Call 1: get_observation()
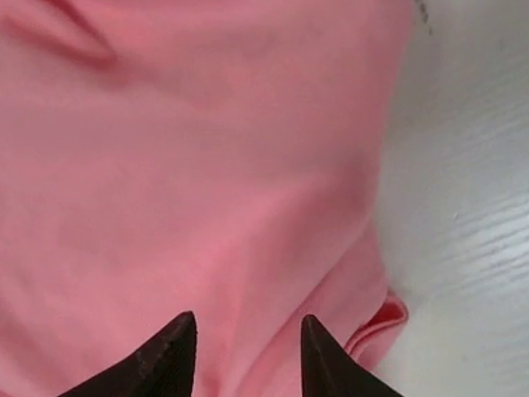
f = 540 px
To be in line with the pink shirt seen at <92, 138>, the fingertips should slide 61 millimetres to the left.
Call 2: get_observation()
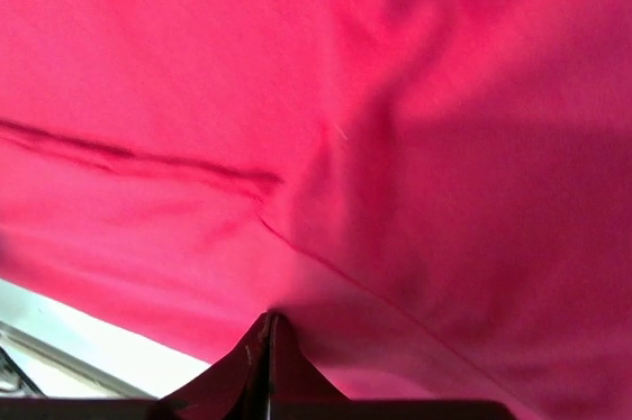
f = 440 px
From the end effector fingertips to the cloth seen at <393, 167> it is 77 millimetres.
